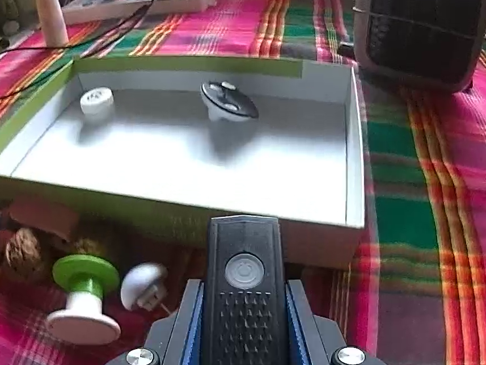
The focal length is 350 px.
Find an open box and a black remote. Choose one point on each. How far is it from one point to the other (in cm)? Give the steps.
Open box: at (356, 139), depth ≈ 18.5 cm
Black remote: at (246, 299), depth ≈ 10.6 cm
Gap in the image plane ≈ 9.1 cm
Depth gap = 18.5 - 10.6 = 7.9 cm
Straight-line distance = √(gap in the image plane² + depth gap²) = √(9.1² + 7.9²) = 12.1 cm
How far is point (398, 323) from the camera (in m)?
0.145
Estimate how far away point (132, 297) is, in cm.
14.2
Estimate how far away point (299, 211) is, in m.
0.189
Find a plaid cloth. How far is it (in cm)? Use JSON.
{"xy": [470, 219], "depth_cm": 18.0}
